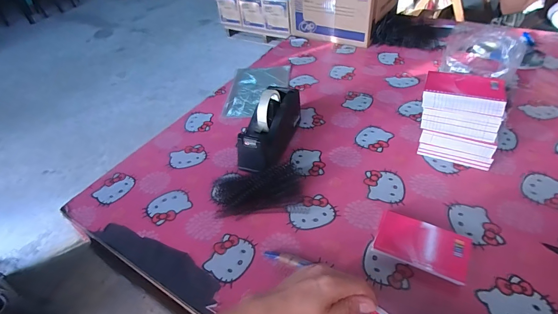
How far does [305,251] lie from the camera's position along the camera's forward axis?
1.734 feet

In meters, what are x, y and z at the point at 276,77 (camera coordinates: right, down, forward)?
(-0.006, -0.241, 0.960)

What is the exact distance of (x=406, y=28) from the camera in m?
1.033

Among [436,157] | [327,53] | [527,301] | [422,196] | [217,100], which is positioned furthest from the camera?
[327,53]

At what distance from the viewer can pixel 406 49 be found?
103.1cm

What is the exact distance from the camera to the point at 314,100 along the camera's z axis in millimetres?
847

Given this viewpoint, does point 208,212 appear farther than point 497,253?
Yes

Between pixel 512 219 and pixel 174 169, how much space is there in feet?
2.156

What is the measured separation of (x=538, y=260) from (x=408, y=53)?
720 mm

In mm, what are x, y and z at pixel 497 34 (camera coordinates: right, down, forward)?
(462, -258, 667)

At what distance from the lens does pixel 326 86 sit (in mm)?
901

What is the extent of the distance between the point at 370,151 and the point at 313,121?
6.48 inches

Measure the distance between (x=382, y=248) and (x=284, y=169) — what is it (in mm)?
230

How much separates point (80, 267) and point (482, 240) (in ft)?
5.549

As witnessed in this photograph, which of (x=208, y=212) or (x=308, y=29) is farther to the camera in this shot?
(x=308, y=29)

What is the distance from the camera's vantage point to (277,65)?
3.320 ft

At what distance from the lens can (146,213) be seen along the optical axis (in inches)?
23.97

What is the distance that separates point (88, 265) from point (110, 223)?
1.166 metres

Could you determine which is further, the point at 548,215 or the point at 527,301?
the point at 548,215

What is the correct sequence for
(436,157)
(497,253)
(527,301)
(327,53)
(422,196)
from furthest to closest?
1. (327,53)
2. (436,157)
3. (422,196)
4. (497,253)
5. (527,301)

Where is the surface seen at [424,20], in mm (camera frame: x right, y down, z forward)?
(513, -480, 1116)

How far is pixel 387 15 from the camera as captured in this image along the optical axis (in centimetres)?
111.5

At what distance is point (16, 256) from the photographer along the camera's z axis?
1.704 metres
